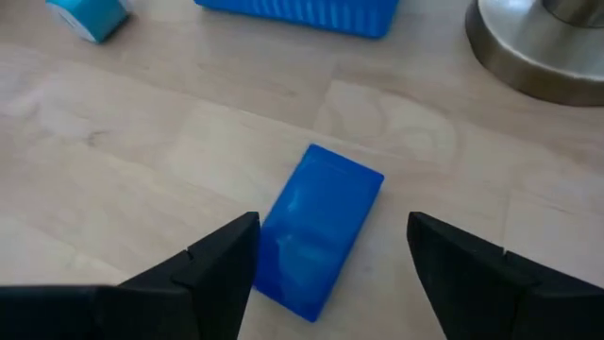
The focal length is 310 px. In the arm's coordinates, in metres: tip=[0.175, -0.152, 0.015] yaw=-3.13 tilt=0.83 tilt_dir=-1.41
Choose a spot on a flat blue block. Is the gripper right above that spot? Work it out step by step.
Flat blue block: at (321, 229)
Where the gripper would land: (334, 227)
Gap right in the image ≈ -0.005 m
Gap up in the image ≈ -0.001 m
Image right, in the arm's axes = (cos(yaw), sin(yaw)) = (cos(-3.13), sin(-3.13)) = (-1.000, -0.012)
Image up, in the arm's axes = (-sin(yaw), cos(yaw)) = (0.012, -1.000)
Move = gap right * image right + gap up * image up = -0.005 * (-1.000, -0.012) + (-0.001) * (0.012, -1.000) = (0.005, 0.001) m
Goal = tip + move = (0.175, -0.152) + (0.005, 0.001) = (0.180, -0.151) m
Distance to move = sqrt(0.005^2 + 0.001^2) = 0.005 m
Lined up (within 0.02 m)? 0.005 < 0.02, so yes
